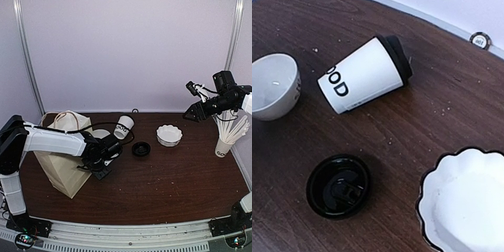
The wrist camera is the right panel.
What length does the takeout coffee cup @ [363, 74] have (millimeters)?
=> close to 123 millimeters
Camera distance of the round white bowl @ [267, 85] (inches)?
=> I'd estimate 18.4 inches.
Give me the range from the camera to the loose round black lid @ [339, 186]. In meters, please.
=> It's about 0.387 meters away.
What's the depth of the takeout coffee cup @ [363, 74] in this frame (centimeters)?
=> 38.2 centimeters from the camera.
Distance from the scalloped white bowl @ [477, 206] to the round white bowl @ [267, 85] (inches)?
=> They're about 15.1 inches apart.
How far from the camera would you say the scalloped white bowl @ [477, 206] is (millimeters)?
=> Roughly 342 millimeters from the viewpoint.
